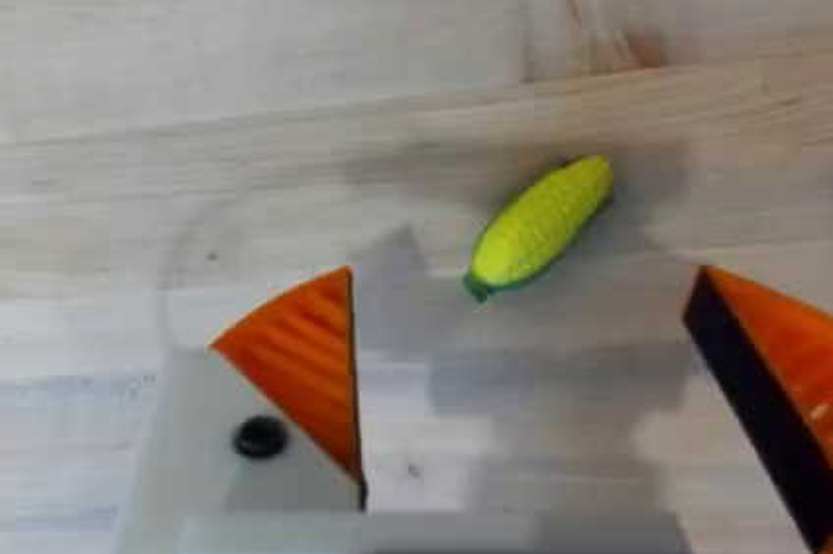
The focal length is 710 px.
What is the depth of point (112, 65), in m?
0.40
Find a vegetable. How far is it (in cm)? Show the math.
Location: (539, 222)
Endpoints: (470, 293), (604, 158)
Apparent span = √((604 − 470)² + (293 − 158)²) = 190 px
Real span ≈ 9.2 cm
Distance = focal length × real span ÷ apparent span = 710 × 9.2 ÷ 190 = 34.4 cm
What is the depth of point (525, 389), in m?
0.38
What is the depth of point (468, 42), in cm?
37.1
